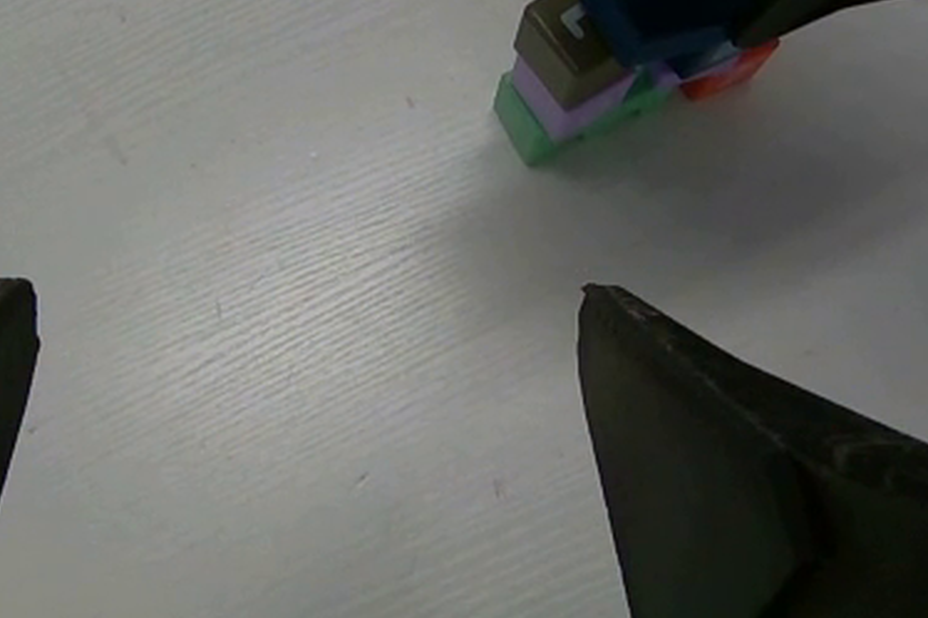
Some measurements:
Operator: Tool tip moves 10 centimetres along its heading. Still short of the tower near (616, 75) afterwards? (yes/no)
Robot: Yes.
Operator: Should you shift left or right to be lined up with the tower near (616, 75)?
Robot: Right.
